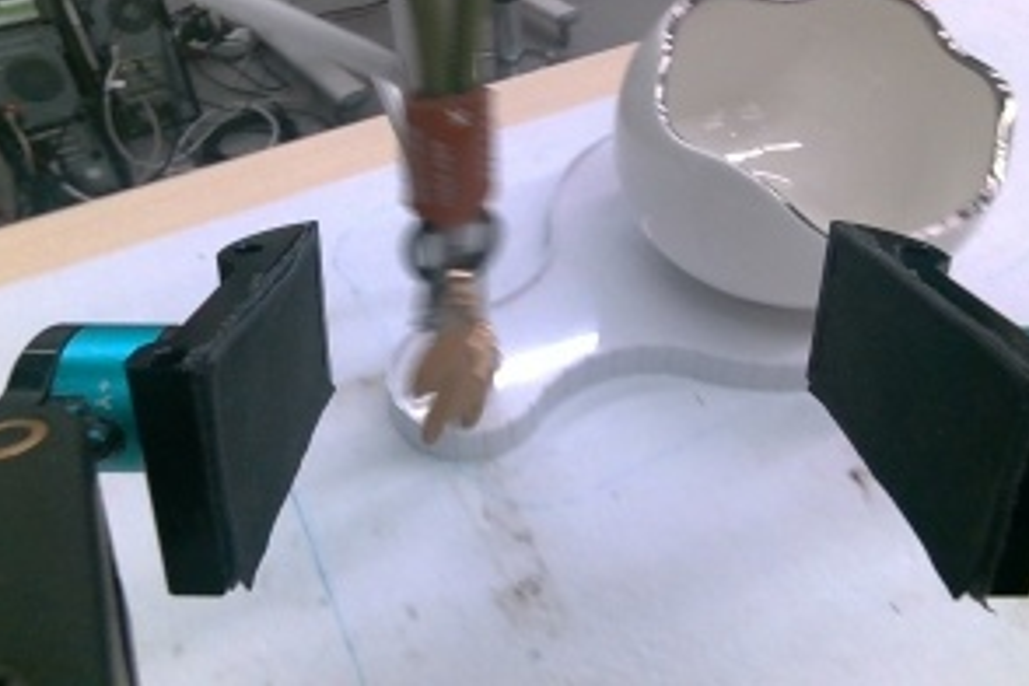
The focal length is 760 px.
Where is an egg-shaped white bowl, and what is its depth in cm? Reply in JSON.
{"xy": [810, 110], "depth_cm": 32.0}
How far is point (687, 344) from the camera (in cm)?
28.1
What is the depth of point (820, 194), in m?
0.310
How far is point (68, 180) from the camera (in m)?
1.347
